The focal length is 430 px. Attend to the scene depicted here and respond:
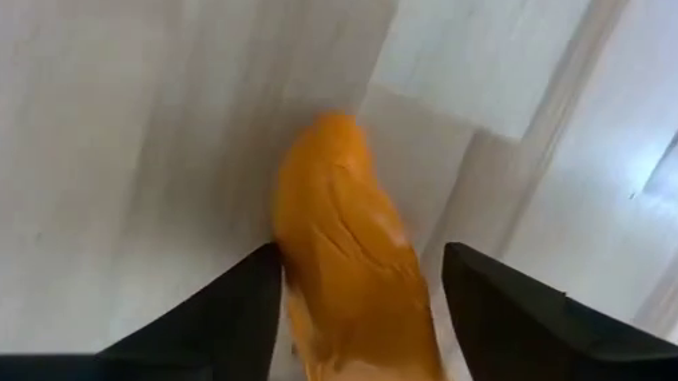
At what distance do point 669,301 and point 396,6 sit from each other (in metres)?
0.130

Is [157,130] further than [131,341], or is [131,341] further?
[157,130]

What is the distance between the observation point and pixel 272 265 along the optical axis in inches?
3.69

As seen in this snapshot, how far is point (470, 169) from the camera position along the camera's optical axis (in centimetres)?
11.4

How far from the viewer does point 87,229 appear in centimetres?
10.0

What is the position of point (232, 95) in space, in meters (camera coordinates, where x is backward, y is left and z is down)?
(-0.097, 0.024, -0.021)

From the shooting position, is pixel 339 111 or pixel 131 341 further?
pixel 339 111

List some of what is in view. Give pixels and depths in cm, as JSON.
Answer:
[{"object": "orange pepper", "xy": [341, 256], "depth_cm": 9.2}]

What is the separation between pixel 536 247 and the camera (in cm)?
12.6

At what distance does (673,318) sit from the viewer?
5.72 inches

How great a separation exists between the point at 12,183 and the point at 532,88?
4.87 inches

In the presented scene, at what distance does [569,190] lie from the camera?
0.398ft

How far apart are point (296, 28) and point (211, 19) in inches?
0.70

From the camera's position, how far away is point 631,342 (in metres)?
0.061

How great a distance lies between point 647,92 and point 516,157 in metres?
0.039

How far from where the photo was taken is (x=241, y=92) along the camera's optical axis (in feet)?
0.319

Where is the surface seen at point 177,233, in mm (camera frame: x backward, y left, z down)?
(-105, 39, 10)
